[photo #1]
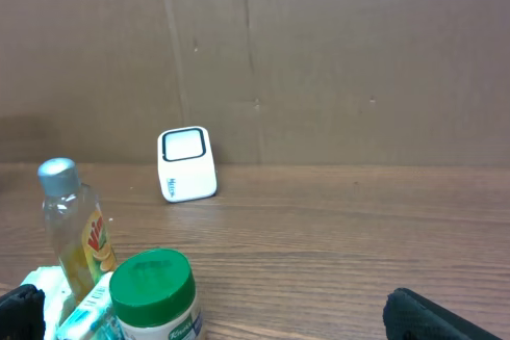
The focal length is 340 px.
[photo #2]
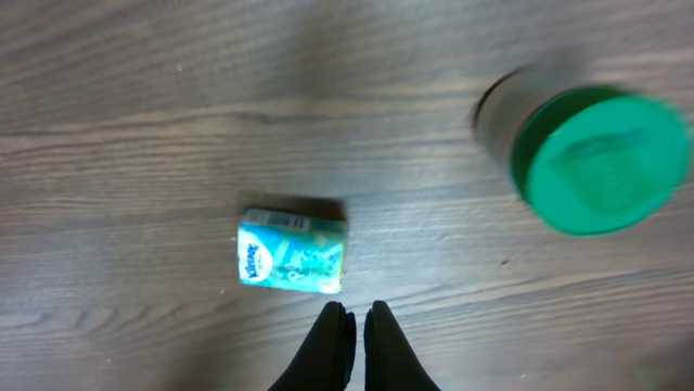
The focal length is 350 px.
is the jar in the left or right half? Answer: right
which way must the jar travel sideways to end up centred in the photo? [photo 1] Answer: right
